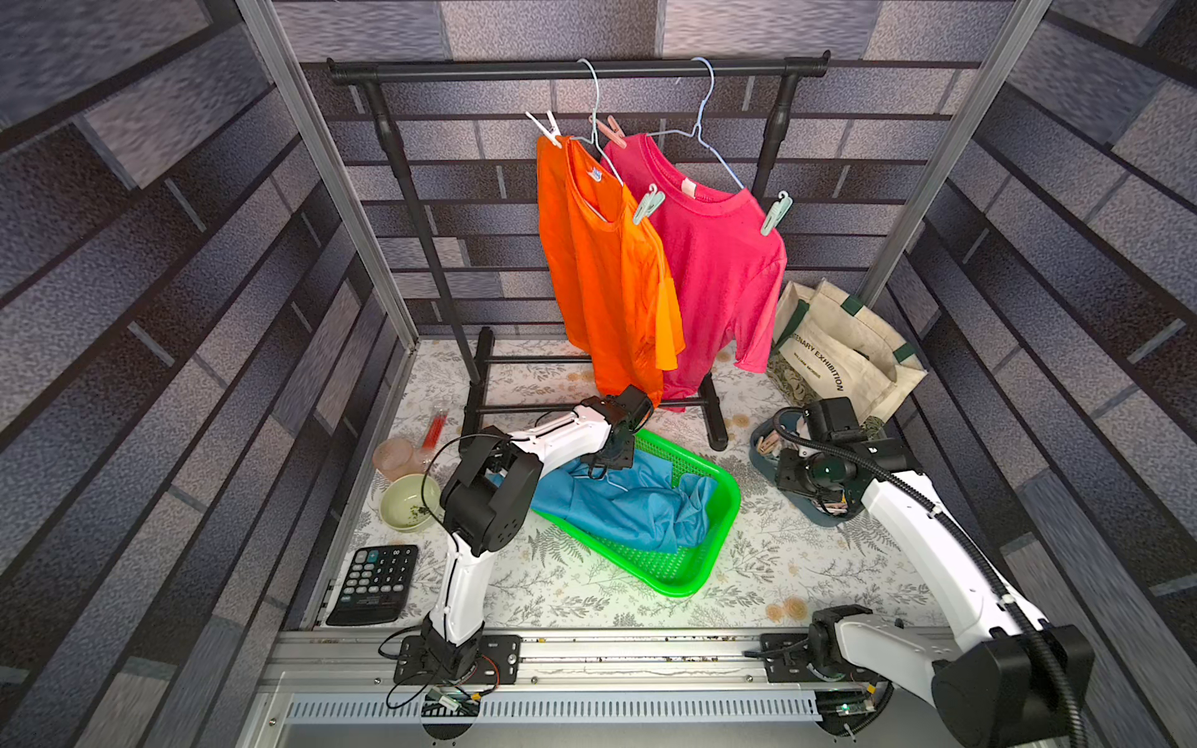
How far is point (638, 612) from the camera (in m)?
0.807
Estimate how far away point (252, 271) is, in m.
0.706
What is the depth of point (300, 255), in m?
0.824
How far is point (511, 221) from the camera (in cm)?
101.2
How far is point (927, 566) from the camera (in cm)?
47.1
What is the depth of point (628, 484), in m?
0.939
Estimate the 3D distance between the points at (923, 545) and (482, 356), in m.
0.965
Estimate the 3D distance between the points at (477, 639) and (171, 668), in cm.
38.0
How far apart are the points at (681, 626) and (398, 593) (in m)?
0.506
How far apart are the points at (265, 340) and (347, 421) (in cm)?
28.2
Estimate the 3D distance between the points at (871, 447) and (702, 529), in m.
0.388
